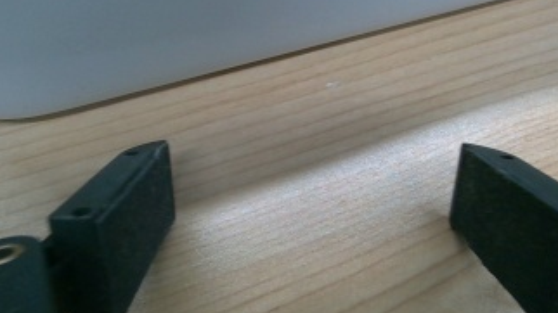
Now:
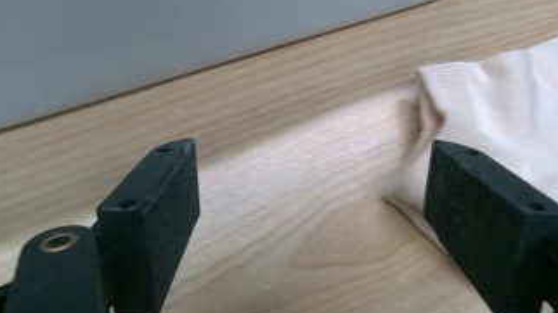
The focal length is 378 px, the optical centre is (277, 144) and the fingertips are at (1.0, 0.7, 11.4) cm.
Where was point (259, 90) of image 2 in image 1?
[428, 66]
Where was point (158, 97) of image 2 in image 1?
[305, 67]
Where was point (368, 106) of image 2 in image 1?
out of view
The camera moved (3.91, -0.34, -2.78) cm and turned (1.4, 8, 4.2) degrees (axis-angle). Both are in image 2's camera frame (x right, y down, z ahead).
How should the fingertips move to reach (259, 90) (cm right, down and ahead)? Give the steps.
In image 1: (428, 66)
Lens distortion: small
With the camera's turn undone = (428, 66) rotated by (-1.4, -8, -4.2) degrees = (364, 70)
Disparity in x = 364 - 259 = 105 px
Pixels from centre = 364 - 277 = 87 px
Depth = (focal length * move right - pixels from centre * move ahead) / disparity = (378 * 3.91 - 87 * (-2.78)) / 105 = (1477.98 - (-241.86)) / 105 = 1719.84 / 105 = 16.4 cm
Right of the camera = (x - centre x) * depth / focal length = (259 - 277) * 16.4 / 378 = -0.8 cm
Down from the camera = (y - centre y) * depth / focal length = (90 - 144) * 16.4 / 378 = -2.3 cm
From the fingertips = (right, down, depth) - fingertips = (-0.8, -2.3, 16.4) - (1.0, 0.7, 11.4) = (-1.8, -3.0, 5.0) cm
If I closed now, would that point be between the fingertips? no
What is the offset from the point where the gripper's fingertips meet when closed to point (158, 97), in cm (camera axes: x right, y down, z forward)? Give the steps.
In image 1: (305, 67)
Lens distortion: small
With the camera's turn undone = (305, 67) rotated by (-1.4, -8, -4.2) degrees = (247, 77)
Disparity in x = 247 - 158 = 89 px
Pixels from centre = 247 - 277 = -30 px
Depth = (focal length * move right - pixels from centre * move ahead) / disparity = (378 * 3.91 - (-30) * (-2.78)) / 89 = (1477.98 - 83.4) / 89 = 1394.58 / 89 = 15.7 cm
Right of the camera = (x - centre x) * depth / focal length = (158 - 277) * 15.7 / 378 = -4.9 cm
Down from the camera = (y - centre y) * depth / focal length = (97 - 144) * 15.7 / 378 = -2.0 cm
From the fingertips = (right, down, depth) - fingertips = (-4.9, -2.0, 15.7) - (1.0, 0.7, 11.4) = (-5.9, -2.7, 4.3) cm
If I closed now, would that point be between the fingertips? no
